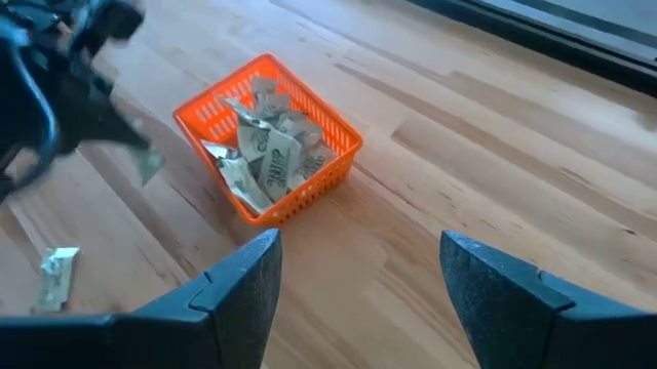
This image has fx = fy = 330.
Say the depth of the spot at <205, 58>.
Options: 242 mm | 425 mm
425 mm

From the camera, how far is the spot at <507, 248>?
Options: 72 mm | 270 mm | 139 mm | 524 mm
270 mm

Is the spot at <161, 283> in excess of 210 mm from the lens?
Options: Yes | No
Yes

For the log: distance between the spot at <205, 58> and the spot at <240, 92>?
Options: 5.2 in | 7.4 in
5.2 in

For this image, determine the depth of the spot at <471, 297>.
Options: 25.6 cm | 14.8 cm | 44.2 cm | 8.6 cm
8.6 cm

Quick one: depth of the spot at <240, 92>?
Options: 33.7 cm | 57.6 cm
33.7 cm

